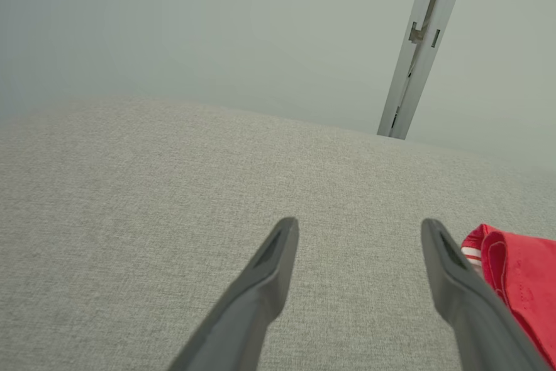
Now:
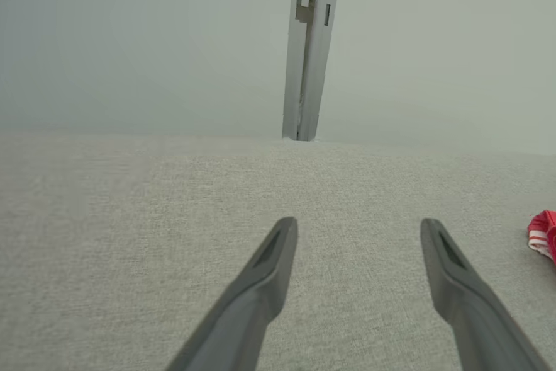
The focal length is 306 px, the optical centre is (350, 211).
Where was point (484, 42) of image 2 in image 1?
out of view
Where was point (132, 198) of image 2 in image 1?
[300, 156]
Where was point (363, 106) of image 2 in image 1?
[451, 120]
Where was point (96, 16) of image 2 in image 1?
[256, 23]
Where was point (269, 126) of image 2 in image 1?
[366, 128]
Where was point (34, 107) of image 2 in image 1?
[194, 87]
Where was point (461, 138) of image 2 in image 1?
[542, 163]
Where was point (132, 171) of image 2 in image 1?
[294, 140]
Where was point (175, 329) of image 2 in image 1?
[341, 235]
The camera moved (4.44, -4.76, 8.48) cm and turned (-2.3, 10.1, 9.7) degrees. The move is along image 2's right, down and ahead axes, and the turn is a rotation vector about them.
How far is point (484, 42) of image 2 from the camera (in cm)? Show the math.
In image 1: out of view, so can't triangulate
Depth by eye ≈ 69.8 cm
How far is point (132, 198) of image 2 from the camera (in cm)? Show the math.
In image 1: (300, 156)
Lens distortion: small
Without the rotation = (300, 156) rotated by (2.3, -10.1, -9.7) degrees = (232, 155)
Parallax in x = 232 − 132 = 100 px
Pixels from centre = 232 − 350 = -118 px
Depth = (focal length × move right − pixels from centre × move ahead) ÷ parallax = (306 × 4.44 − (-118) × 8.48) ÷ 100 = (1358.64 − (-1000.64)) ÷ 100 = 2359.28 ÷ 100 = 23.6 cm
